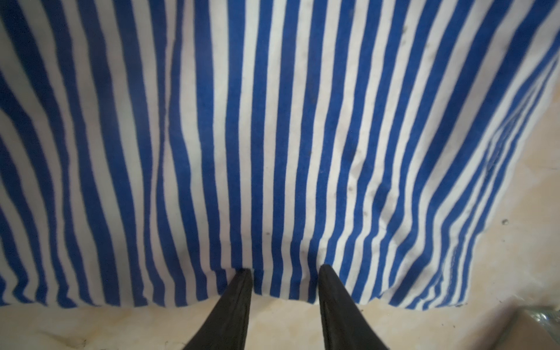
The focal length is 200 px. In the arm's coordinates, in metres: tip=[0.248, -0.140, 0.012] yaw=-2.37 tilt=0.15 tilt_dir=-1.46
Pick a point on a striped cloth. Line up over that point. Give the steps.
Striped cloth: pixel (278, 137)
Spot straight below the gripper: (281, 279)
Gap right in the picture ~ 0.000 m
Gap up in the picture ~ 0.066 m
Picture right, in the arm's axes = (cos(yaw), sin(yaw)) = (cos(-2.37), sin(-2.37)) = (-0.717, -0.697)
Picture up, in the arm's axes = (-sin(yaw), cos(yaw)) = (0.697, -0.717)
Move = gap right * picture right + gap up * picture up = 0.000 * (-0.717, -0.697) + 0.066 * (0.697, -0.717) = (0.046, -0.047) m
New position = tip + move = (0.248, -0.140) + (0.046, -0.047) = (0.294, -0.187) m
Distance to move = sqrt(0.046**2 + (-0.047)**2) = 0.066 m
Lined up already (within 0.02 m)? 0.066 >= 0.02, so no
